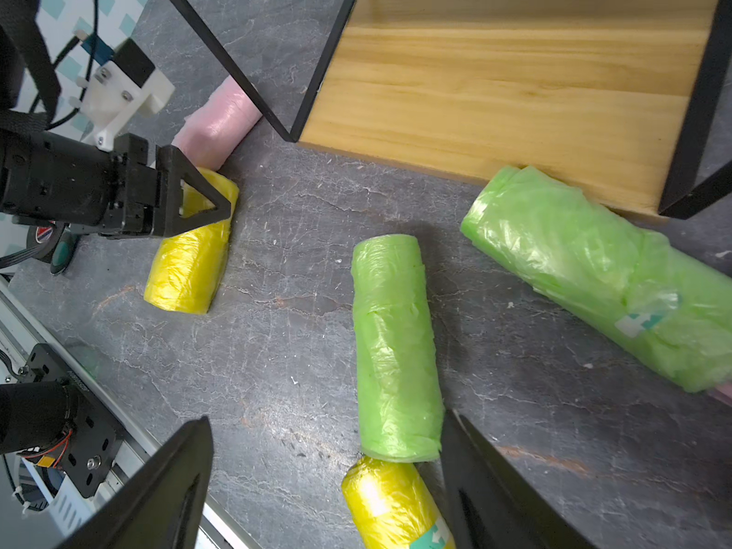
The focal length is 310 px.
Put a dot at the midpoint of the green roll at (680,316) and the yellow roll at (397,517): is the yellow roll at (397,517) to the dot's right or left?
left
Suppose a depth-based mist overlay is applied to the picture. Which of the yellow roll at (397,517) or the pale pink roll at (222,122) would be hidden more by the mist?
the pale pink roll
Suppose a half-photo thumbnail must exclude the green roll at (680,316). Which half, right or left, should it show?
left
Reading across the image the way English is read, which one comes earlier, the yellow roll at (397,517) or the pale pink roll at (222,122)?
the pale pink roll
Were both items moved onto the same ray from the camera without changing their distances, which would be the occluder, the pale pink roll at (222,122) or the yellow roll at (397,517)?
the yellow roll
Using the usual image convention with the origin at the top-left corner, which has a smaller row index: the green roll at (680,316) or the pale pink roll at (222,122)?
the pale pink roll
